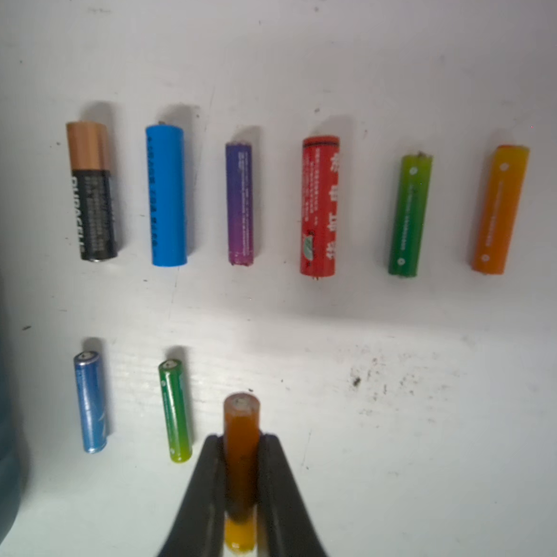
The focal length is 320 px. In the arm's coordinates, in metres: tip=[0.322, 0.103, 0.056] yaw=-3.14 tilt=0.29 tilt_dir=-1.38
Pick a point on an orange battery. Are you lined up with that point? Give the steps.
Orange battery: pixel (240, 446)
Going straight down, the gripper lands at: (233, 454)
Offset right in the image ~ 0.002 m
Offset up in the image ~ 0.010 m
Image right, in the arm's axes = (cos(yaw), sin(yaw)) = (cos(-3.14), sin(-3.14)) = (-1.000, -0.002)
Image up, in the arm's axes = (-sin(yaw), cos(yaw)) = (0.002, -1.000)
Move = offset right * image right + offset up * image up = 0.002 * (-1.000, -0.002) + 0.010 * (0.002, -1.000) = (-0.002, -0.010) m
Goal = tip + move = (0.322, 0.103) + (-0.002, -0.010) = (0.320, 0.093) m
Length of the move = sqrt((-0.002)**2 + (-0.010)**2) = 0.010 m
Lined up (within 0.02 m)? 0.010 < 0.02, so yes
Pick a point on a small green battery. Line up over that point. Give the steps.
Small green battery: pixel (176, 412)
Going straight down, the gripper lands at: (233, 454)
Offset right in the image ~ -0.027 m
Offset up in the image ~ -0.014 m (measured parallel to the ground, though from here the point appears above the landing spot)
Image right, in the arm's axes = (cos(yaw), sin(yaw)) = (cos(-3.14), sin(-3.14)) = (-1.000, -0.002)
Image up, in the arm's axes = (-sin(yaw), cos(yaw)) = (0.002, -1.000)
Move = offset right * image right + offset up * image up = -0.027 * (-1.000, -0.002) + (-0.014) * (0.002, -1.000) = (0.027, 0.014) m
Goal = tip + move = (0.322, 0.103) + (0.027, 0.014) = (0.349, 0.117) m
Length of the move = sqrt(0.027**2 + 0.014**2) = 0.030 m
Lined up to begin with (within 0.02 m)? 0.030 >= 0.02, so no
